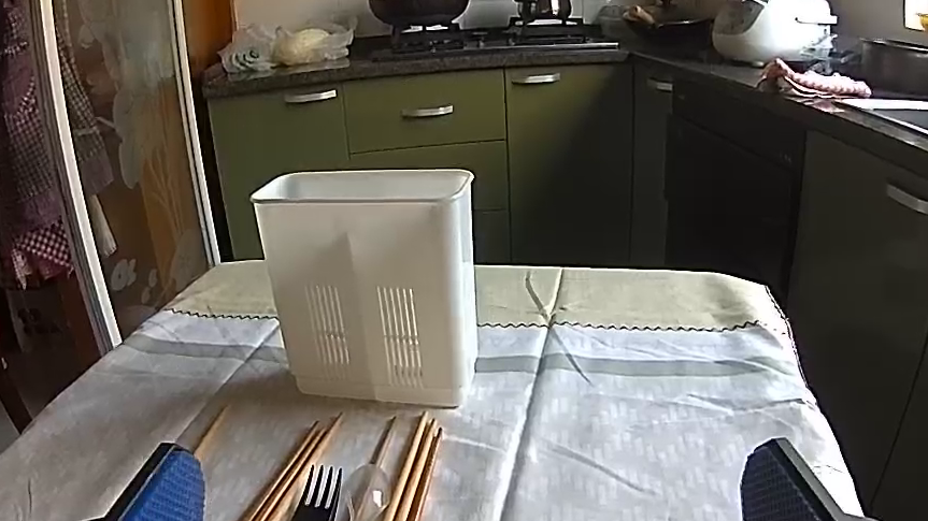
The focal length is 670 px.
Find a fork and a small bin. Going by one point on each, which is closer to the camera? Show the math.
Fork: pixel (317, 504), depth ≈ 37.9 cm
Small bin: pixel (371, 266), depth ≈ 42.7 cm
Compare the depths: 37.9 < 42.7
Closer: fork
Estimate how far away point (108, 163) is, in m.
1.179
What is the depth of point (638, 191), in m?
2.018
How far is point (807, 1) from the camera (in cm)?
145.7
